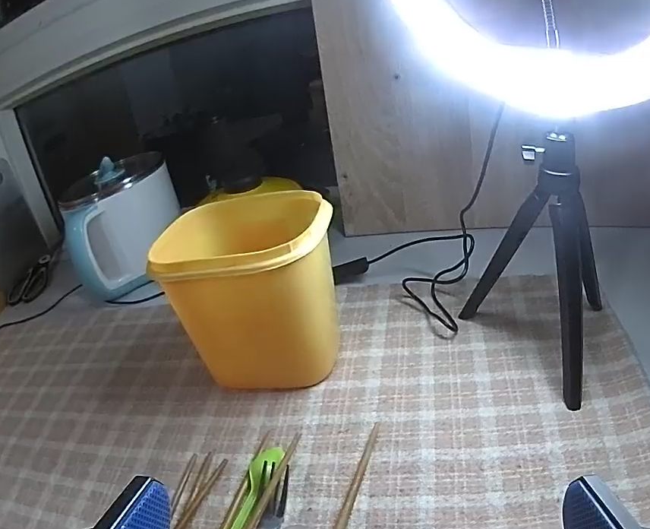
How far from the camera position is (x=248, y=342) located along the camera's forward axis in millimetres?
366

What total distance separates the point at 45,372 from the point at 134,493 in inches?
19.89

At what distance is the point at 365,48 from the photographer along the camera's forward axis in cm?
52.1

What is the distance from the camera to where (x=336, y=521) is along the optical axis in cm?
27.8

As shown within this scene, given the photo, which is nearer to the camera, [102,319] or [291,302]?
[291,302]

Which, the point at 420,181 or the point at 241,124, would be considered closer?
the point at 420,181

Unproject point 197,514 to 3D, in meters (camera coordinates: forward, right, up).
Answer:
(0.299, -0.099, -0.179)

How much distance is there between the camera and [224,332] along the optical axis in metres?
0.36

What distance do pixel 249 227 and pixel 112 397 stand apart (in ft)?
0.73

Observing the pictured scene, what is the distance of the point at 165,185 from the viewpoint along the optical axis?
62.7 cm

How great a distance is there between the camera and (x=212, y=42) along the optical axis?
0.63 metres

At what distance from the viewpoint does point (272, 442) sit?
13.71 inches

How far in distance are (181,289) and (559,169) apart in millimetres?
288

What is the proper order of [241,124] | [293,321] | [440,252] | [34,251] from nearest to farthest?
[293,321]
[440,252]
[241,124]
[34,251]

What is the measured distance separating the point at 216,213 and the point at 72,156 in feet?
1.74

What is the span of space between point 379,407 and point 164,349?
0.25 metres

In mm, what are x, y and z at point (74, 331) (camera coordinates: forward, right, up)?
(559, -336, -75)

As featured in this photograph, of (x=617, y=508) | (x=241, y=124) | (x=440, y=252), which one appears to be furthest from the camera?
(x=241, y=124)

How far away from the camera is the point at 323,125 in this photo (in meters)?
0.69

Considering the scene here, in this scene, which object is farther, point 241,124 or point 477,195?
point 241,124

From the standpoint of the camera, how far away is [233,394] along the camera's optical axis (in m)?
0.40

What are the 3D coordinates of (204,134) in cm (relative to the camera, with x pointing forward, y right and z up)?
(71.8, -19.3, 21.3)

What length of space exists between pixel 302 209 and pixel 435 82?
25.7 centimetres
